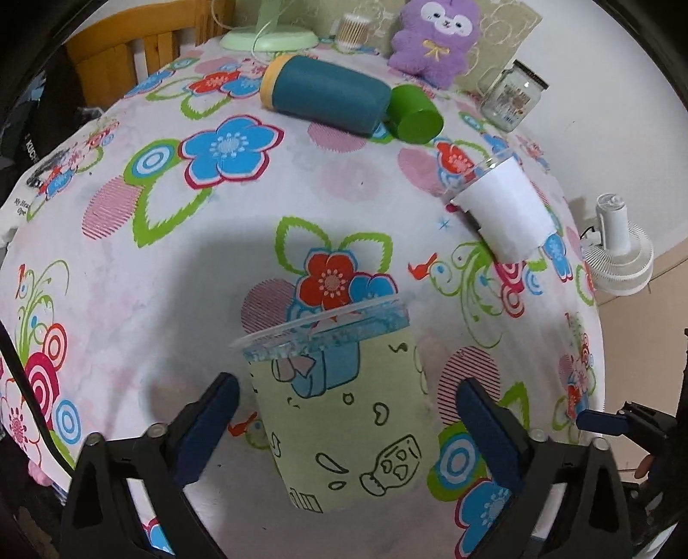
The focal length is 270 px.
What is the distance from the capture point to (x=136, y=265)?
12.4 cm

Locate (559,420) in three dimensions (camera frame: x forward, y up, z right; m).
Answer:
(0.172, -0.115, 0.204)

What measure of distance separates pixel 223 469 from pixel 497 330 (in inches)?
8.05

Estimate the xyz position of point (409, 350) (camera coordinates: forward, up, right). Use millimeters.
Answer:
(84, -16, 21)

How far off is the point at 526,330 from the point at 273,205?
223mm

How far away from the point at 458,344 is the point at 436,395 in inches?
1.54

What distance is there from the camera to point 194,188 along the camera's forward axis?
15.1 centimetres

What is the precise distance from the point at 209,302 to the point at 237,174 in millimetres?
97

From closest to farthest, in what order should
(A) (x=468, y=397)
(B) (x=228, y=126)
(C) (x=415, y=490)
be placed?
(A) (x=468, y=397) → (C) (x=415, y=490) → (B) (x=228, y=126)

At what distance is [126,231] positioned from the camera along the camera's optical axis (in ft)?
0.42

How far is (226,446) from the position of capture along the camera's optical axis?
0.359 ft

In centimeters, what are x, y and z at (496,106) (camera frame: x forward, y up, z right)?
(31.0, 33.6, 26.0)

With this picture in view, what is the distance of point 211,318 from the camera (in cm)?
13.0

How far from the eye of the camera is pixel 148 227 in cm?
13.4

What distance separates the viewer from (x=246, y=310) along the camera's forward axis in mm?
136

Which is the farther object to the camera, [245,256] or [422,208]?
[422,208]

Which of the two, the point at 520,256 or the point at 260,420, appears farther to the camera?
the point at 520,256

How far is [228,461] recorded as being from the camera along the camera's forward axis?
0.11 m

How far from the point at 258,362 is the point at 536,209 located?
211 millimetres

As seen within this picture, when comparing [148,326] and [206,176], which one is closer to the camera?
[148,326]

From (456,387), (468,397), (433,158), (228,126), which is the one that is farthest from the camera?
(433,158)

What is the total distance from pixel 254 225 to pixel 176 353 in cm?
9.0

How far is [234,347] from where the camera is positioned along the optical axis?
0.421 feet
